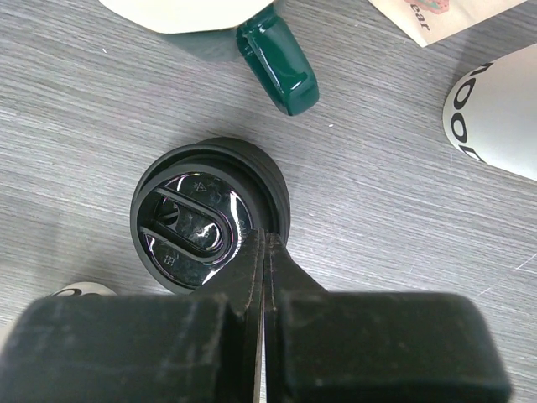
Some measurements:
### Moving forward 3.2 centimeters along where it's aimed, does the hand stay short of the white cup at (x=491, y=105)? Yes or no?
yes

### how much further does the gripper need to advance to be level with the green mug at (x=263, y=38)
3.9 centimeters

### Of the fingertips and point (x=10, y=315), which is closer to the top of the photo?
the fingertips

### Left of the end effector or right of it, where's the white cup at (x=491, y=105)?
right

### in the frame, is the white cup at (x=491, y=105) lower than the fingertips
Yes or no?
no

